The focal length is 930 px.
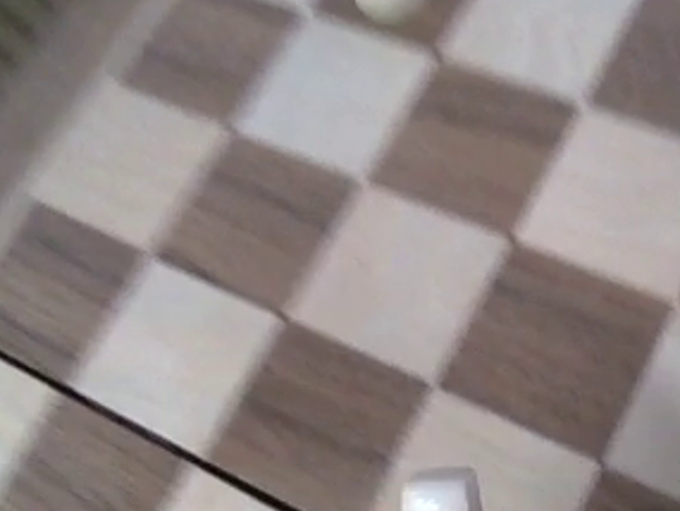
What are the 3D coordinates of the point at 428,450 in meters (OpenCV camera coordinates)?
(0.015, 0.032, 0.150)

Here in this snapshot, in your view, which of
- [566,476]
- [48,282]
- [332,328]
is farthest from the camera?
[48,282]

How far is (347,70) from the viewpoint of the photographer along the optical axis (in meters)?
0.188

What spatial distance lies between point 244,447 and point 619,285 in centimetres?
6.9

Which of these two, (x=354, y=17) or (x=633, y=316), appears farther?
(x=354, y=17)

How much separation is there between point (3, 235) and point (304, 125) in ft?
0.208

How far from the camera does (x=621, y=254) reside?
0.156 meters

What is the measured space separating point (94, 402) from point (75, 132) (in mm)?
59

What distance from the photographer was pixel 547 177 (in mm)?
166

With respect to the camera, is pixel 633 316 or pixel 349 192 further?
pixel 349 192

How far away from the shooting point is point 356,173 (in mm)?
177

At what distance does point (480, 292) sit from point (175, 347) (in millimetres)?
56

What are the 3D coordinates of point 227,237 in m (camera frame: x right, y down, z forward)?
(-0.021, -0.003, 0.178)

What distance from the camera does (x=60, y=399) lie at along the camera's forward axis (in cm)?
17.3

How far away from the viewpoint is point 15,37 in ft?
0.826

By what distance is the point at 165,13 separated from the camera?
207 millimetres

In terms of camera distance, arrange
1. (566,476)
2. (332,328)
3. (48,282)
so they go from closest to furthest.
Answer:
1. (566,476)
2. (332,328)
3. (48,282)

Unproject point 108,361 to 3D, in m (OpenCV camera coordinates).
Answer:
(-0.042, 0.020, 0.174)

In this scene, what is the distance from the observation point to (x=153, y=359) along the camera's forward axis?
0.172 metres

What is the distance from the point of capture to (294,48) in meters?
0.194

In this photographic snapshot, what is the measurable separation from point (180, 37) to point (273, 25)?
2.0 cm

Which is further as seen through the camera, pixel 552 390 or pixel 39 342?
pixel 39 342
